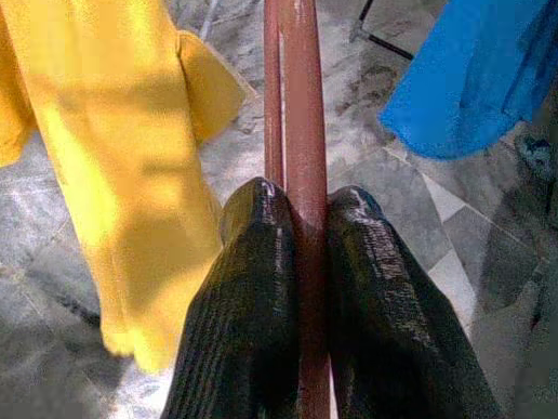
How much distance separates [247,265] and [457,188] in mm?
1080

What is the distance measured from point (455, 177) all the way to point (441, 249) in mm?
222

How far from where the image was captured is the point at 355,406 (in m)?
0.066

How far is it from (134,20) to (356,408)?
0.647 ft

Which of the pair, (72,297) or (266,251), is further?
(72,297)

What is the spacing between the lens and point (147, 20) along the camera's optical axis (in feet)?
0.676

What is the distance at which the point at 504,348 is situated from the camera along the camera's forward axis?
2.814 ft

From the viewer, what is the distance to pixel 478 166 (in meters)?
1.110

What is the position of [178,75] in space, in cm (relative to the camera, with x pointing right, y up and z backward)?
(-5.6, 7.5, -23.9)

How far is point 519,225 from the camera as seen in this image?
1025mm

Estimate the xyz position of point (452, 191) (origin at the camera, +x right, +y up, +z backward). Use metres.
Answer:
(0.414, 0.044, -1.049)

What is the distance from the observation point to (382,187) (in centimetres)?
101.4

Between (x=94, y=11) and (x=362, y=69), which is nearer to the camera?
(x=94, y=11)

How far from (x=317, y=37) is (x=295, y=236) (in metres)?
0.053

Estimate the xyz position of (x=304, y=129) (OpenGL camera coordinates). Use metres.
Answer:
(0.005, 0.017, -0.094)

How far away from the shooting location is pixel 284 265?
0.069 metres

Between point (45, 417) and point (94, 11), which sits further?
point (45, 417)

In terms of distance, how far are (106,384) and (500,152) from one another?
1060 millimetres

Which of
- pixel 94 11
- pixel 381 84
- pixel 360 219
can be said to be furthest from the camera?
pixel 381 84

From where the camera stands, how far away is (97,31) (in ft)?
0.650

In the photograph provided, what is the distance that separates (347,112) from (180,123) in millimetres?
913

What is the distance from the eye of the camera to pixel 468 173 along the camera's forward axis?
1090mm

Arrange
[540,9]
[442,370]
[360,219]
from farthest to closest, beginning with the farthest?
[540,9] > [360,219] > [442,370]
